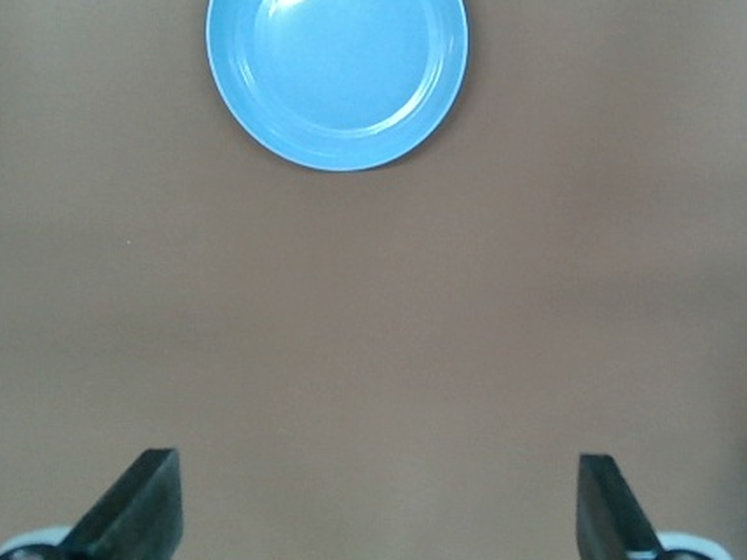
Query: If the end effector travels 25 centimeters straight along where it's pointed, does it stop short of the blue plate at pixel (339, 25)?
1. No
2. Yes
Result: 2
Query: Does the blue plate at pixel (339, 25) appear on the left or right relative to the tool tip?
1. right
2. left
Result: 2
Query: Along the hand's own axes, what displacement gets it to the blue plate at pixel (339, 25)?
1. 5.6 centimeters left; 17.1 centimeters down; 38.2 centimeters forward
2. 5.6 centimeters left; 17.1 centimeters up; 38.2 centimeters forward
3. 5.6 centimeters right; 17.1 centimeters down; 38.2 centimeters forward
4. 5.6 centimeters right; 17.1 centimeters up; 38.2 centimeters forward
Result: 2
